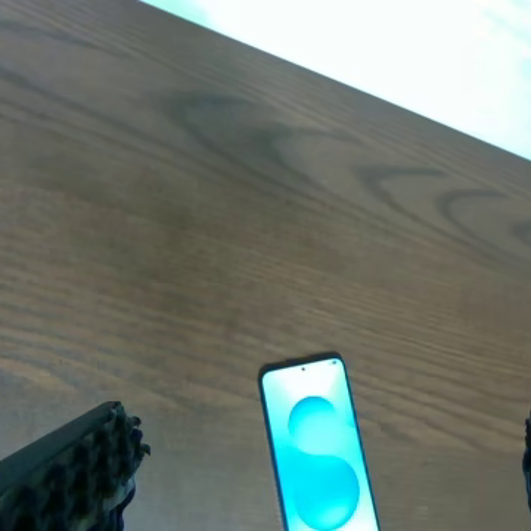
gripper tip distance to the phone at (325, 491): 12 inches
